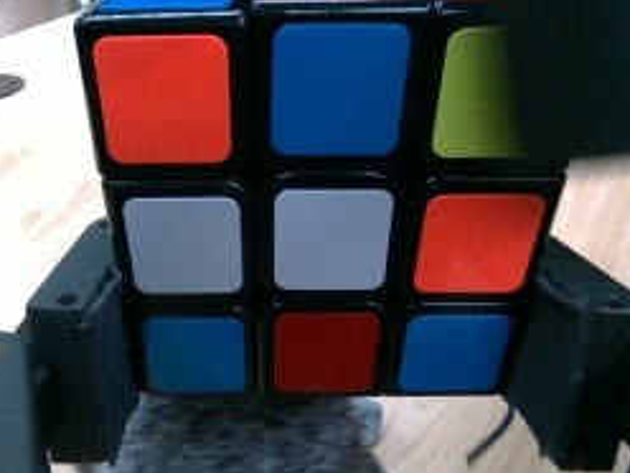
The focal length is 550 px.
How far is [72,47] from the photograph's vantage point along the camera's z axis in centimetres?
47.5

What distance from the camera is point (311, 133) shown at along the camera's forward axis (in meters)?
0.07

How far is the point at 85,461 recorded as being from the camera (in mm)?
74

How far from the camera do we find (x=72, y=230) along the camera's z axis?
0.28 metres

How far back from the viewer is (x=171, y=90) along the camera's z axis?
0.219 feet

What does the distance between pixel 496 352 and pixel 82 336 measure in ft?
0.20

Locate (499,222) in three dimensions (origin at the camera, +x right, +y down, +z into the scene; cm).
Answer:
(2.5, -0.2, 8.0)

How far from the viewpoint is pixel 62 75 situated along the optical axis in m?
0.43

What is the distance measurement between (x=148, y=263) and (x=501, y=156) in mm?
51

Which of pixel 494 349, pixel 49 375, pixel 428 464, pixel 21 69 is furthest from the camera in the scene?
pixel 21 69

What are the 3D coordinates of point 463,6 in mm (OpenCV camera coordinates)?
(17, -27, 66)

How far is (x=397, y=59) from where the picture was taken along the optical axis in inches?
2.67

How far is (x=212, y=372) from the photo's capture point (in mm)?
87

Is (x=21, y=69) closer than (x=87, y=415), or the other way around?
(x=87, y=415)

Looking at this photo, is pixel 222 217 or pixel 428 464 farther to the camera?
pixel 428 464

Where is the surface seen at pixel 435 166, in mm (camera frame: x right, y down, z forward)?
(16, -9, 75)

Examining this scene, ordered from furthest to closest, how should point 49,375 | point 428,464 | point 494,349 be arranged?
point 428,464, point 494,349, point 49,375

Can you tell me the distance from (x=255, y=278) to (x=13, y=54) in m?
0.48

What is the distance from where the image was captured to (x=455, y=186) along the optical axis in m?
0.08

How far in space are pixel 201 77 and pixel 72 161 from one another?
30.5 centimetres

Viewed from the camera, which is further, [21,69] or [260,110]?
[21,69]

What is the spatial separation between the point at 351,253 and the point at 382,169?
13 mm

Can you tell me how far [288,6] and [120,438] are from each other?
64 millimetres
